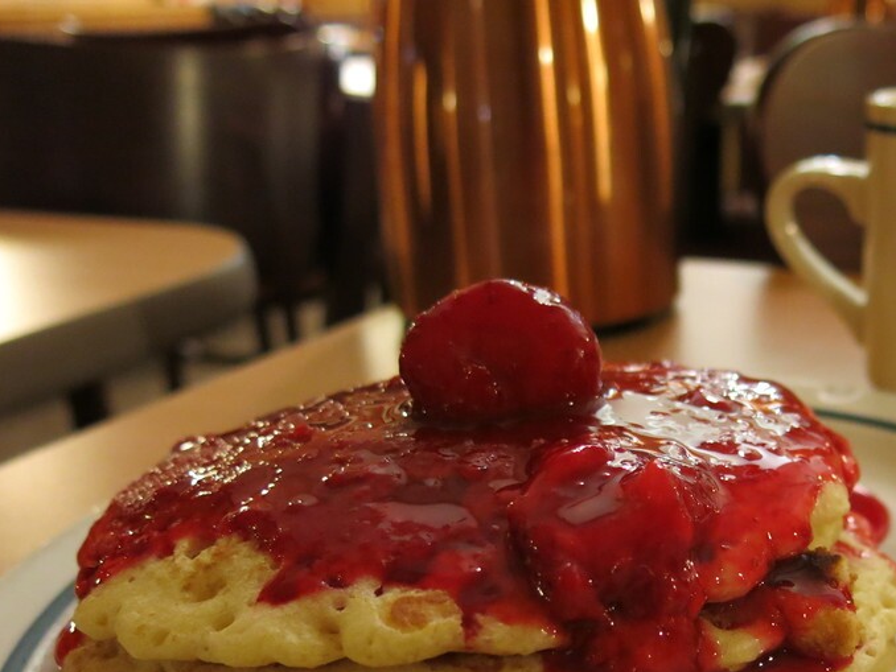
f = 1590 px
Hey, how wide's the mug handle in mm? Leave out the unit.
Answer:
26
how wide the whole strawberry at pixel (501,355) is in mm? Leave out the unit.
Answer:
24
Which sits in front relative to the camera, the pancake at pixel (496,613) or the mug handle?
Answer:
pancake
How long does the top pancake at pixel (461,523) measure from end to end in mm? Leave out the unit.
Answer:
125
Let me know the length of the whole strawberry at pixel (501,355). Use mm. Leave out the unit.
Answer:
35
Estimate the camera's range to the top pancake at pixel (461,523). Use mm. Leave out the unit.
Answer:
250
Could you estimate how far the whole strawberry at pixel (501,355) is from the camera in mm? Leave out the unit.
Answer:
274
